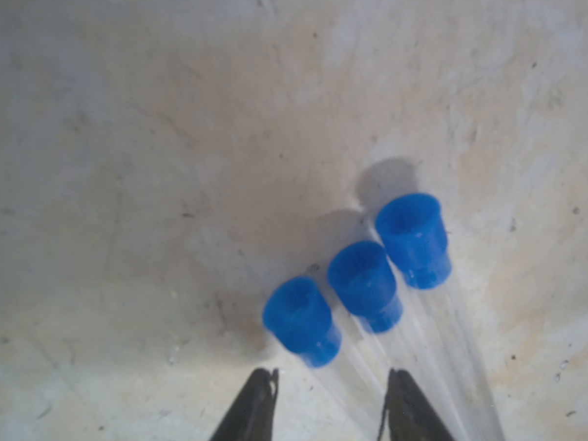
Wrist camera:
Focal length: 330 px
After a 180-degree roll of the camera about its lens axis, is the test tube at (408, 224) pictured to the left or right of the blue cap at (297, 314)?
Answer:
Left
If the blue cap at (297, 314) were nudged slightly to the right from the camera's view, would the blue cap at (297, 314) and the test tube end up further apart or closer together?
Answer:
Closer together
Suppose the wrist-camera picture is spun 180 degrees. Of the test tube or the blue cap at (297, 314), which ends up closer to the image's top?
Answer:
The blue cap
